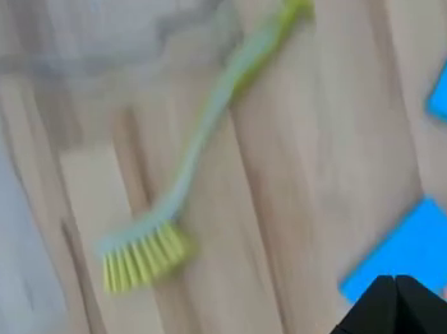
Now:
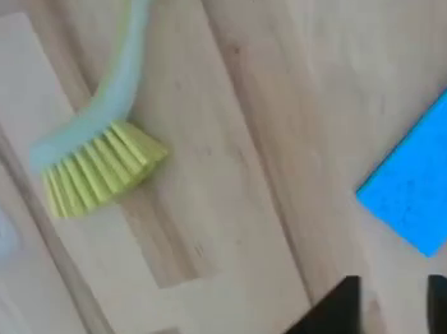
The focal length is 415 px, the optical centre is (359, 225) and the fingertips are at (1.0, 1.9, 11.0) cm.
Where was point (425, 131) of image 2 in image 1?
[392, 244]
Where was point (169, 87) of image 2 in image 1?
[206, 202]
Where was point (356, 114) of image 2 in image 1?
[342, 228]
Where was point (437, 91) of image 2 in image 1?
[401, 216]
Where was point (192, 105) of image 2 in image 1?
[221, 214]
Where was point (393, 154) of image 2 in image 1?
[369, 260]
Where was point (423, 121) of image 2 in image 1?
[391, 237]
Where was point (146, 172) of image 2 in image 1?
[180, 260]
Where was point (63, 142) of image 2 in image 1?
[123, 234]
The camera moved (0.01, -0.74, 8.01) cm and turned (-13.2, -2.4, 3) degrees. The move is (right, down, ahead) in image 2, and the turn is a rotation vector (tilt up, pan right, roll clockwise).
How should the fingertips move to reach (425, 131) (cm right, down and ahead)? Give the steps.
Same point in image 1: (392, 244)
Lens distortion: small, but the parallax is too slight for a reliable depth
Estimated depth ≈ 24.7 cm
Right of the camera = (x − centre x) × depth ÷ focal length = (425 − 359) × 24.7 ÷ 415 = 3.9 cm
Down from the camera = (y − centre y) × depth ÷ focal length = (131 − 225) × 24.7 ÷ 415 = -5.6 cm
From the fingertips = (right, down, depth) − fingertips = (3.9, -5.6, 24.7) − (1.0, 1.9, 11.0) = (2.9, -7.5, 13.7) cm
Between the fingers? no
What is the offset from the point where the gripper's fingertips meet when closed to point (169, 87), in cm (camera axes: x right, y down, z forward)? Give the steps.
Same point in image 1: (206, 202)
Lens distortion: small
Without the rotation = (206, 202) rotated by (13.2, 2.4, -3) degrees = (217, 112)
Parallax in x = 217 − 169 = 48 px
Pixels from centre = 217 − 359 = -142 px
Depth = (focal length × move right − pixels from centre × move ahead) ÷ parallax = (415 × 0.01 − (-142) × 8.01) ÷ 48 = (4.15 − (-1137.42)) ÷ 48 = 1141.57 ÷ 48 = 23.8 cm
Right of the camera = (x − centre x) × depth ÷ focal length = (169 − 359) × 23.8 ÷ 415 = -10.9 cm
Down from the camera = (y − centre y) × depth ÷ focal length = (87 − 225) × 23.8 ÷ 415 = -7.9 cm
From the fingertips = (right, down, depth) − fingertips = (-10.9, -7.9, 23.8) − (1.0, 1.9, 11.0) = (-11.9, -9.8, 12.8) cm
Between the fingers? no
